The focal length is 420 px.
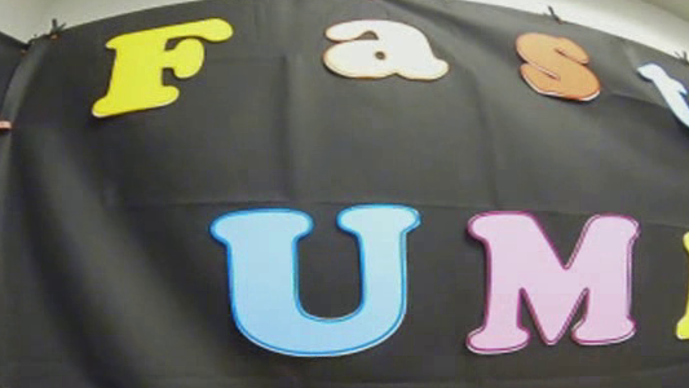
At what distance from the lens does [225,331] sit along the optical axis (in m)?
0.632

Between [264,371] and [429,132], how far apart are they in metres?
0.554

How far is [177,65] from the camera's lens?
0.765 metres

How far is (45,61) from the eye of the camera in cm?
79.1

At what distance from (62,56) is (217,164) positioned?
571 millimetres

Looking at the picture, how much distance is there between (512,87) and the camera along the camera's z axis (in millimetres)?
746

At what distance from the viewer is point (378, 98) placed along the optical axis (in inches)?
29.12

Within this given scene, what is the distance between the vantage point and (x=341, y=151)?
714mm

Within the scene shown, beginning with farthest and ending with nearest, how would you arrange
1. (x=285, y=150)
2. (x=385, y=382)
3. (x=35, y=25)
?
(x=35, y=25) > (x=285, y=150) > (x=385, y=382)

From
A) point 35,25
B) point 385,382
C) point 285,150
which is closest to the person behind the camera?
point 385,382

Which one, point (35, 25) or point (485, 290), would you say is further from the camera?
point (35, 25)

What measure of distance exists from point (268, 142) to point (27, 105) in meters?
0.618

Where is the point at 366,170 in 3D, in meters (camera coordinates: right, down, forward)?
(0.038, -0.047, 0.705)

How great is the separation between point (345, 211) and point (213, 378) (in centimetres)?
39.7

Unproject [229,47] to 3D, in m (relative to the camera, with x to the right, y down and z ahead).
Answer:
(-0.213, -0.351, 0.774)

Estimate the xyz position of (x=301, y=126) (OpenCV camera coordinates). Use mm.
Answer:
(-71, -139, 725)

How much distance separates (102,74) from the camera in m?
0.766

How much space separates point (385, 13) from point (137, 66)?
0.527m

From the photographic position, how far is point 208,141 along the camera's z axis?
71.9cm

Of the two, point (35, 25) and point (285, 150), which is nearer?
point (285, 150)

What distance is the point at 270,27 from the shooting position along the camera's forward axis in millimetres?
784

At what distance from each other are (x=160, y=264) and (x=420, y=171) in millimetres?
489

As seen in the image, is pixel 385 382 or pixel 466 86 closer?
pixel 385 382
